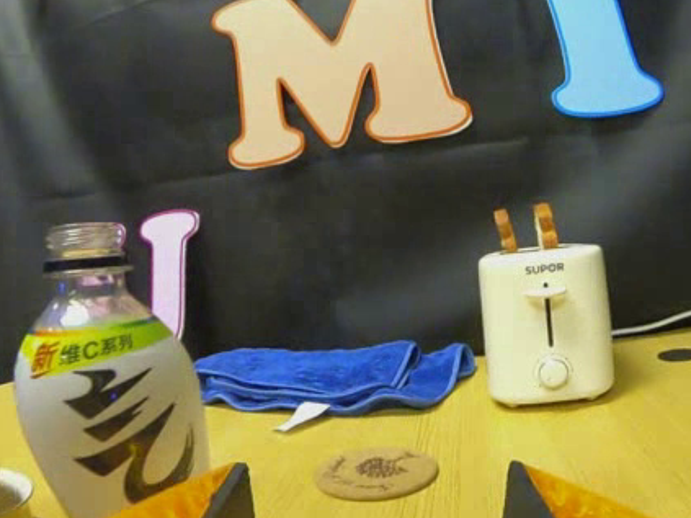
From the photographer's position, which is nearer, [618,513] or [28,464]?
[618,513]

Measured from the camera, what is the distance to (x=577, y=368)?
0.447 metres

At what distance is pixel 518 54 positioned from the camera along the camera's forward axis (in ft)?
2.218

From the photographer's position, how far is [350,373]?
63.6cm

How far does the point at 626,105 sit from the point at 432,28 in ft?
1.040

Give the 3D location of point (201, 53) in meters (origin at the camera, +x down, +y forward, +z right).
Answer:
(-0.402, 0.822, -0.256)

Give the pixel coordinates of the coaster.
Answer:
(376, 473)

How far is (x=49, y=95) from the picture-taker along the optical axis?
34.25 inches

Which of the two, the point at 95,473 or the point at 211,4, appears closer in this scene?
the point at 95,473

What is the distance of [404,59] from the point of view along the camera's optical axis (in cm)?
73.1

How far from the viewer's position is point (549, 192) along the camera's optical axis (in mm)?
686

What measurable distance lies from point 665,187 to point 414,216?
0.366 m

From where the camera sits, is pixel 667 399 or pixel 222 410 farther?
pixel 222 410

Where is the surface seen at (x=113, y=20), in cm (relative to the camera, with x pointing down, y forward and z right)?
(-52.1, 85.2, -46.4)

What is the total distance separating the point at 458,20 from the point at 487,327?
528 mm

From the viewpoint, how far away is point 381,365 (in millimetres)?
646

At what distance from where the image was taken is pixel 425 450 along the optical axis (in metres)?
0.421

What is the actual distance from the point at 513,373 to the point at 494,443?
0.091 meters

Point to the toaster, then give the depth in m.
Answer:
(546, 325), 0.456 m
